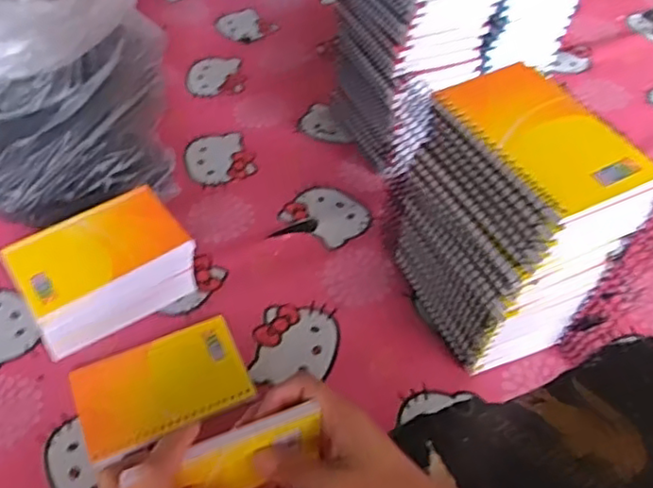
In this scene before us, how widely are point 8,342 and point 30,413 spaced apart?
2.92 inches

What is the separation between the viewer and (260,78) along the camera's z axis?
0.786 meters

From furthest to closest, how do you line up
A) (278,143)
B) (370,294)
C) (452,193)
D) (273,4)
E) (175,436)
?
1. (273,4)
2. (278,143)
3. (370,294)
4. (452,193)
5. (175,436)

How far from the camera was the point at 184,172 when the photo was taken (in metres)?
0.670

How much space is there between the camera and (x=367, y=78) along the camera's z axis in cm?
63.6

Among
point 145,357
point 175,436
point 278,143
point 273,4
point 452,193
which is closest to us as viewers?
point 175,436

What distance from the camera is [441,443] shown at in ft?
1.619

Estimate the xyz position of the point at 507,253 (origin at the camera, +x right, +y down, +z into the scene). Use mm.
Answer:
(116, 6, 416)

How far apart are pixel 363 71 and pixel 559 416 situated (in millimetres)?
360

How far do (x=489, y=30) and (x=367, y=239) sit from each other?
227 mm

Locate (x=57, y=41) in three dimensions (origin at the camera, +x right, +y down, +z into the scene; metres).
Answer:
(-0.239, -0.180, 0.541)

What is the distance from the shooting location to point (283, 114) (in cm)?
74.2

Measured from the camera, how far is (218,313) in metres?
0.547

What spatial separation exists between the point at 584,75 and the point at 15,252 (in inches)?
27.59

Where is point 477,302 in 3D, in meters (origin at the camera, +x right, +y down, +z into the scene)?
(0.108, 0.042, 0.468)

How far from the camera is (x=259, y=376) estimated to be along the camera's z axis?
1.705 ft

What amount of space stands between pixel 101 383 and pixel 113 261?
97 mm

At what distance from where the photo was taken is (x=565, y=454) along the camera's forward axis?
49.6 centimetres

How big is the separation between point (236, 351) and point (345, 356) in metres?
0.090

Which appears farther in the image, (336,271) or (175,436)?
(336,271)

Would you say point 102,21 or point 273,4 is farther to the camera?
point 273,4

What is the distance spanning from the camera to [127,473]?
0.385 m

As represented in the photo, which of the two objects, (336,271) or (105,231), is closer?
(105,231)
